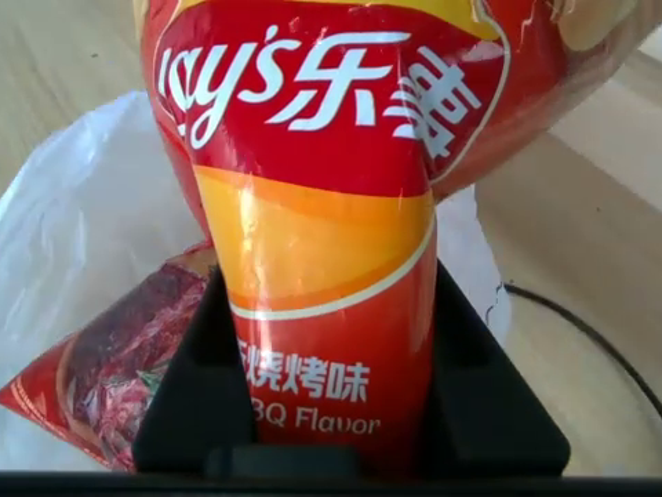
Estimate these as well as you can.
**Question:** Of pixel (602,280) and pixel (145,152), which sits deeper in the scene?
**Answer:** pixel (602,280)

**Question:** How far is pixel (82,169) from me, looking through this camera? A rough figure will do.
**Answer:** 23 cm

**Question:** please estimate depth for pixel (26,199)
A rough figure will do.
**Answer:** 22 cm

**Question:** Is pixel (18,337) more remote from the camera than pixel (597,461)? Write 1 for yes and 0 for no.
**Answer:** 0

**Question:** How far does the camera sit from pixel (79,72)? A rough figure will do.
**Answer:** 40 cm

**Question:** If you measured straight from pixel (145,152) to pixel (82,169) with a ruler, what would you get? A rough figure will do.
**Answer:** 3 cm

